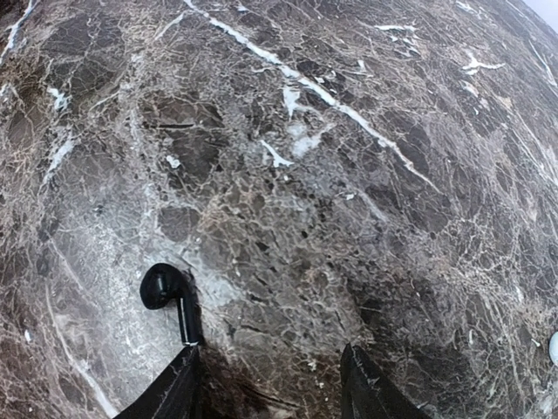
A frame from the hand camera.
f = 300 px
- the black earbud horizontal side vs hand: Left.
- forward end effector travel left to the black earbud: 13 millimeters.
